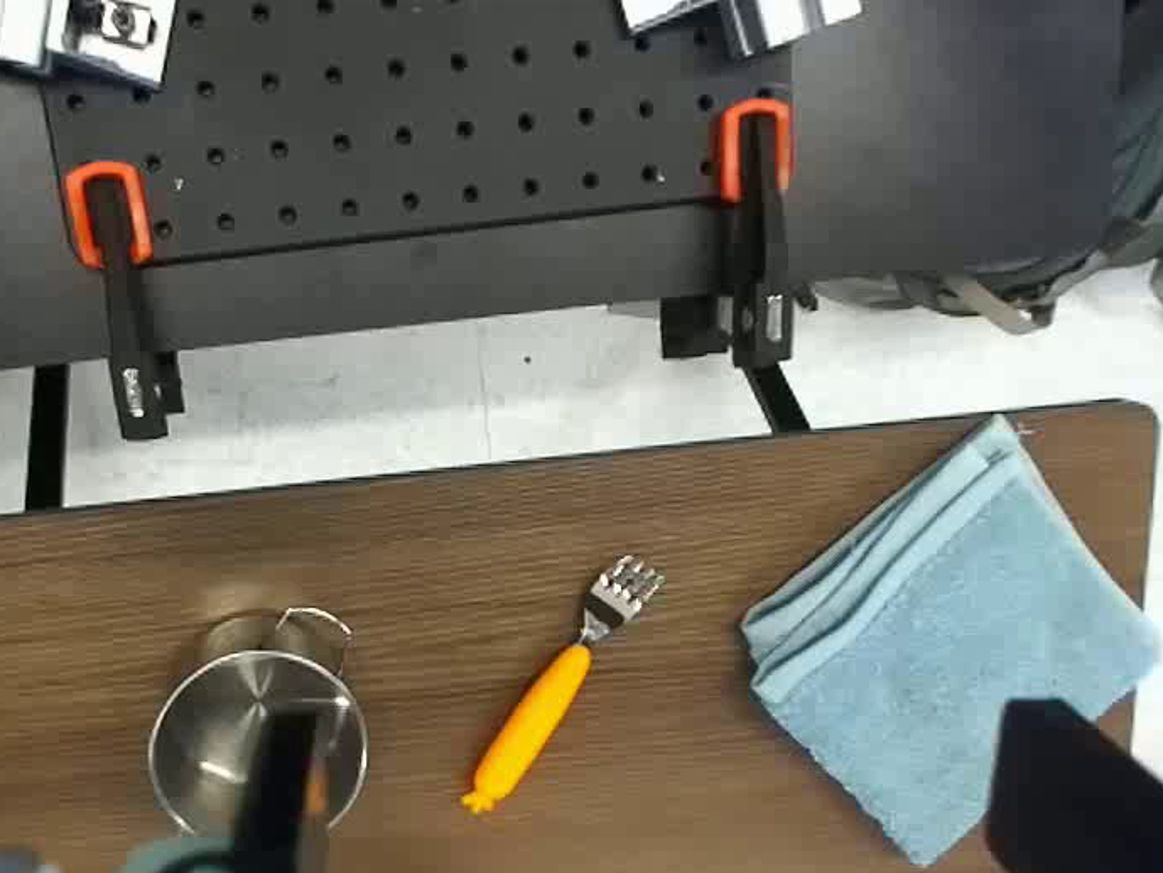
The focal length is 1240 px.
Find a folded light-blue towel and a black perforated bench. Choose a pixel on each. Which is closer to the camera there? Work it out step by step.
Folded light-blue towel: at (932, 650), depth ≈ 61.6 cm
Black perforated bench: at (417, 137), depth ≈ 51.0 cm
Compare the depths: 51.0 < 61.6
Closer to the camera: black perforated bench
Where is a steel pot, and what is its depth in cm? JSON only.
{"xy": [208, 728], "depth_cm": 60.7}
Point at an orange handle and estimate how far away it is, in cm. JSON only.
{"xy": [534, 728], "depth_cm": 61.8}
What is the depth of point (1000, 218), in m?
0.556
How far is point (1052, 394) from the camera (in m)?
1.386
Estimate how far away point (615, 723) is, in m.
0.639
